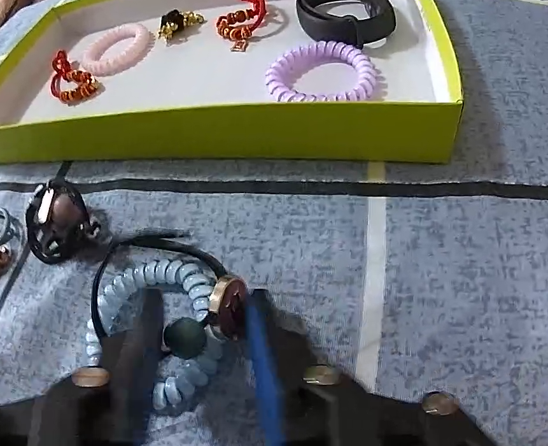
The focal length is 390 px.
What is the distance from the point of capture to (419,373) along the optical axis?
0.112 meters

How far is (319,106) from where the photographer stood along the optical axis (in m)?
0.134

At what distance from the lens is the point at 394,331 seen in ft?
0.396

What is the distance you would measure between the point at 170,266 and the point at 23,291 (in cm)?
7.6

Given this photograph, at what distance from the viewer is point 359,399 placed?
0.075 meters

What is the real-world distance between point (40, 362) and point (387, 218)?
0.146 meters

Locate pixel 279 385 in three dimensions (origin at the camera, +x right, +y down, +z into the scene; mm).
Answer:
(2, 34, 79)

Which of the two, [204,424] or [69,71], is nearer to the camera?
[204,424]

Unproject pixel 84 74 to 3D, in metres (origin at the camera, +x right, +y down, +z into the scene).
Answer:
(-0.116, -0.094, 0.211)

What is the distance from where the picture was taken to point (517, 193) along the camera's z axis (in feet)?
0.446

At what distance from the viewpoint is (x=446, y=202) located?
14.1 centimetres

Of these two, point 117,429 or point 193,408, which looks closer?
point 117,429

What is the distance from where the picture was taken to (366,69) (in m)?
0.174

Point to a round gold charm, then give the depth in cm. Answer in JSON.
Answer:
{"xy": [228, 306], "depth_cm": 11.9}

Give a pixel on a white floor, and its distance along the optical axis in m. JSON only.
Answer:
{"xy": [162, 80], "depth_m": 0.208}

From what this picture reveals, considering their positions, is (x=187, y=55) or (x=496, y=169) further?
(x=187, y=55)

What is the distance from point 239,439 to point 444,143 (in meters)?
0.126

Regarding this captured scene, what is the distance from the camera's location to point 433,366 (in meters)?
0.112

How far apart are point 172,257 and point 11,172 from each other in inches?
5.18
